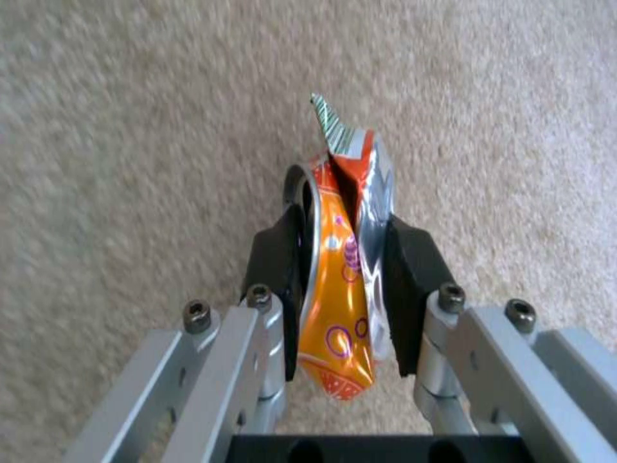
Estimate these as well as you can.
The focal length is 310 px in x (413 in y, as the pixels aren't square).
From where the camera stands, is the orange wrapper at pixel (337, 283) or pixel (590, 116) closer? orange wrapper at pixel (337, 283)
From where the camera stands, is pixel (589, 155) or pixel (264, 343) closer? pixel (264, 343)
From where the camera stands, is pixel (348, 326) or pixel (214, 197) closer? pixel (348, 326)
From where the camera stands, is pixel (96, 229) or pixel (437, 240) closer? pixel (96, 229)
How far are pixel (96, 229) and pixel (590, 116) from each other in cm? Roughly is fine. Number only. 48
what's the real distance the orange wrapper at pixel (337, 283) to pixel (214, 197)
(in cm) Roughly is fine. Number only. 6
